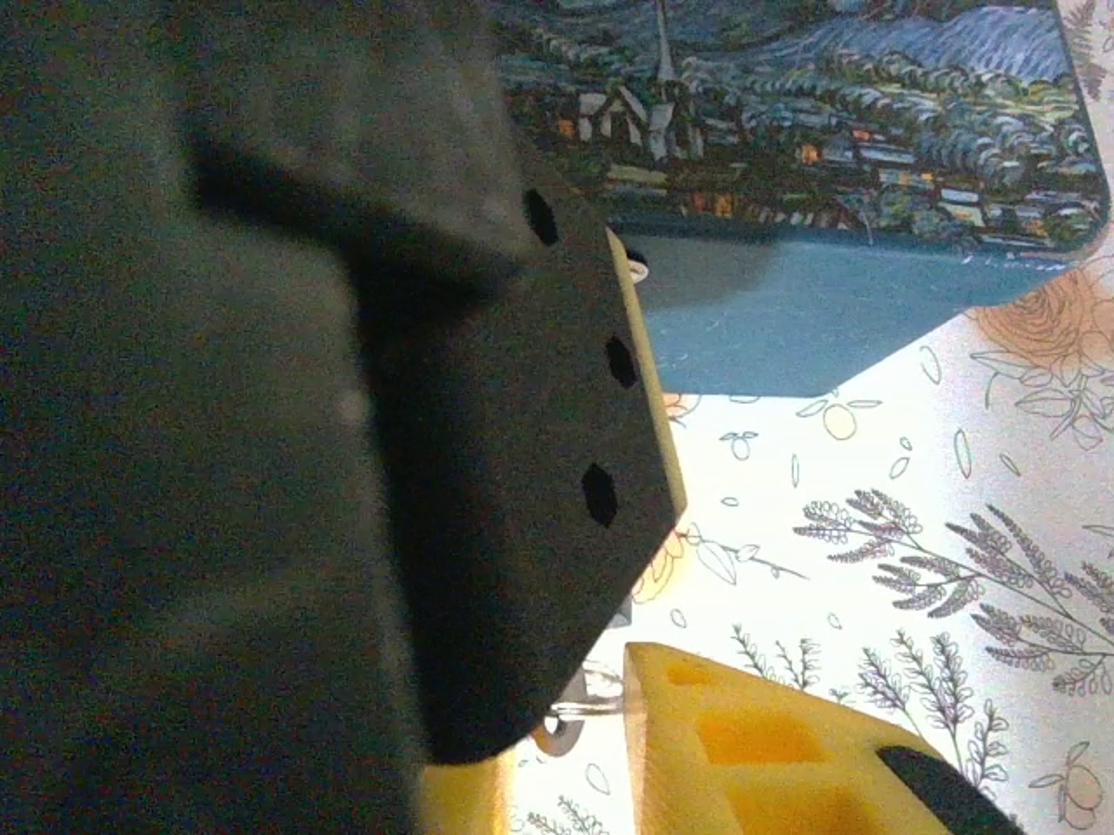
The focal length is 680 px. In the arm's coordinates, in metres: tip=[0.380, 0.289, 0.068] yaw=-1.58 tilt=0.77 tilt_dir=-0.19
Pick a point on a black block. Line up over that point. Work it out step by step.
Black block: pixel (523, 470)
Going straight down, the gripper lands at: (525, 664)
Error right in the image ≈ -0.011 m
Error up in the image ≈ 0.017 m
Image right, in the arm's axes = (cos(yaw), sin(yaw)) = (cos(-1.58), sin(-1.58)) = (-0.009, -1.000)
Image up, in the arm's axes = (-sin(yaw), cos(yaw)) = (1.000, -0.009)
Move = error right · image right + error up · image up = -0.011 · (-0.009, -1.000) + 0.017 · (1.000, -0.009) = (0.017, 0.011) m
New position = tip + move = (0.380, 0.289) + (0.017, 0.011) = (0.397, 0.300) m
Length of the move = √(0.017² + 0.011²) = 0.02025 m
Lined up to begin with (within 0.02 m)? 0.02025 ≥ 0.02, so no
